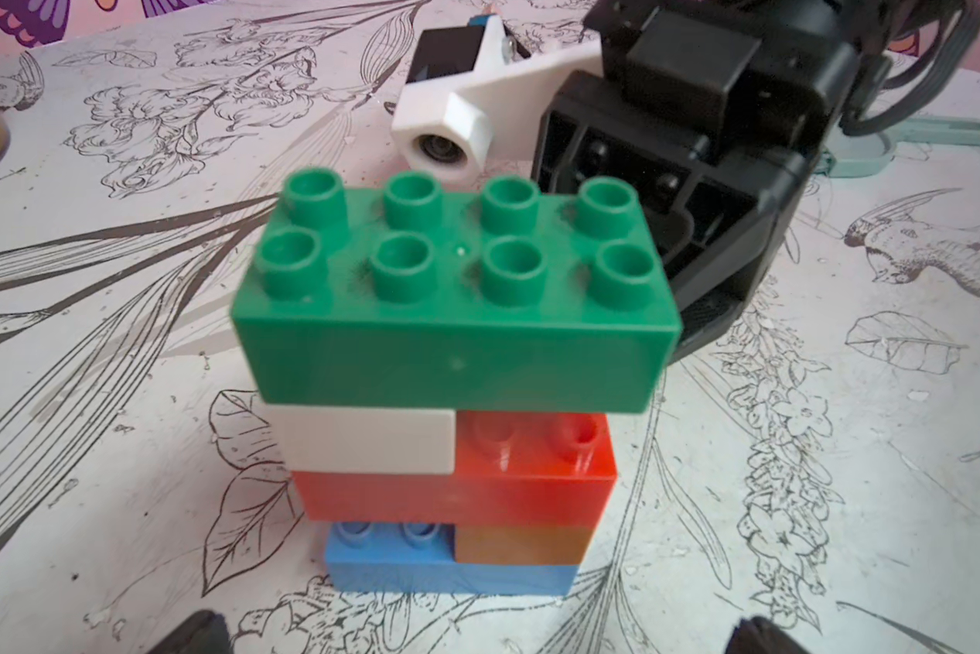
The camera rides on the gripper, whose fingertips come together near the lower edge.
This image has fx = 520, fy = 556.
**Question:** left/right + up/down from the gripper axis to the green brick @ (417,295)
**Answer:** The offset is 1.0 centimetres to the left and 6.1 centimetres up.

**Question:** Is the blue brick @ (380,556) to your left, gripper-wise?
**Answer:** yes

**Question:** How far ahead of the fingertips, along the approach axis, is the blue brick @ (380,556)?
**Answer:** About 2.9 centimetres along the axis.

